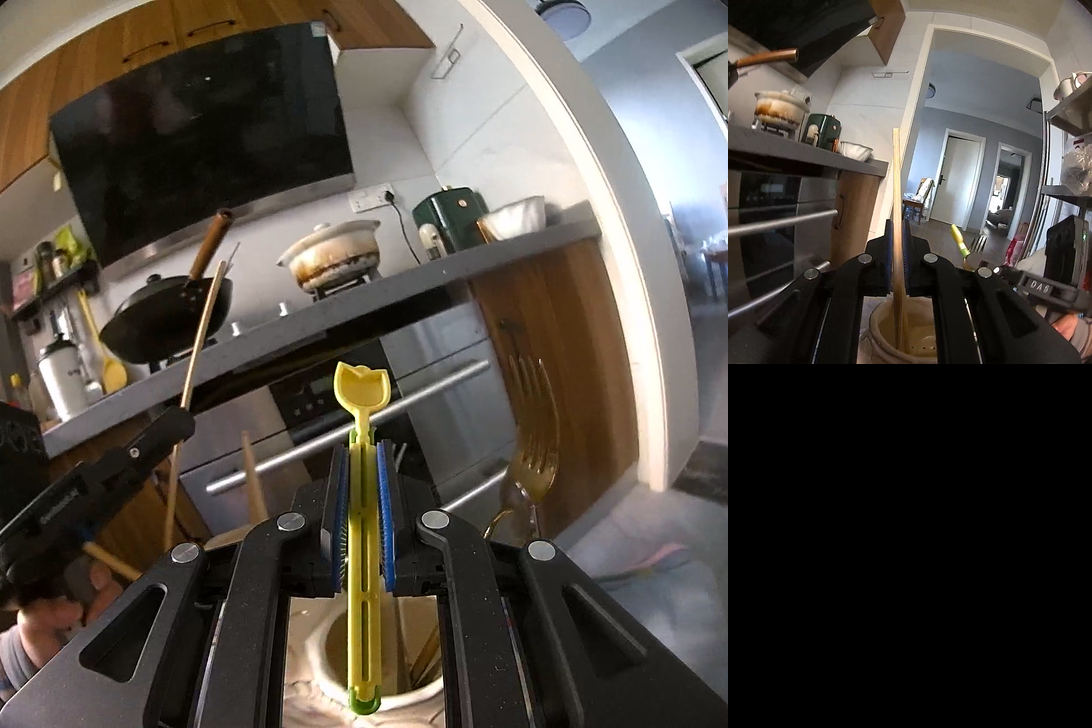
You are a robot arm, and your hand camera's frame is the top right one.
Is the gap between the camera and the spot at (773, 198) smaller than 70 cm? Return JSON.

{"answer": true}

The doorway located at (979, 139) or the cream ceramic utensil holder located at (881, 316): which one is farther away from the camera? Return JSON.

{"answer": "doorway"}

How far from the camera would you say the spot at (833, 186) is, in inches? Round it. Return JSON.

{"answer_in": 22}

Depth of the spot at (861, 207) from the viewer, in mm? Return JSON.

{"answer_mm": 854}

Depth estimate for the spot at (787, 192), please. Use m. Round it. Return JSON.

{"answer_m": 0.36}

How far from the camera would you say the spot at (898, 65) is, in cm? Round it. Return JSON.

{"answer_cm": 103}

